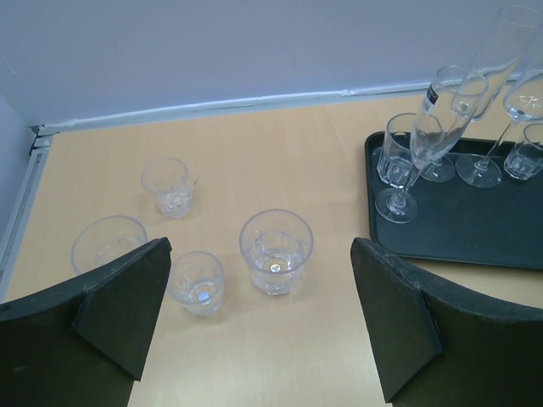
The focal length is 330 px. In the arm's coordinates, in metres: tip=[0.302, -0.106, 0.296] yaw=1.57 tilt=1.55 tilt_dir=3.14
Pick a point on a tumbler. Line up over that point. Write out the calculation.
Tumbler: pixel (276, 252)
Where the gripper would land: (269, 376)
Offset right in the picture ≈ 0.009 m
Offset up in the picture ≈ 0.157 m
Picture right, in the arm's axes = (cos(yaw), sin(yaw)) = (cos(1.57), sin(1.57)) = (0.001, 1.000)
Picture up, in the arm's axes = (-sin(yaw), cos(yaw)) = (-1.000, 0.001)
Move = offset right * picture right + offset up * picture up = 0.009 * (0.001, 1.000) + 0.157 * (-1.000, 0.001) = (-0.157, 0.009) m
Target = tip + move = (0.302, -0.106) + (-0.157, 0.009) = (0.145, -0.097) m
Length of the move = sqrt((-0.157)^2 + 0.009^2) = 0.157 m
Lined up to begin with (within 0.02 m)? 0.157 >= 0.02, so no
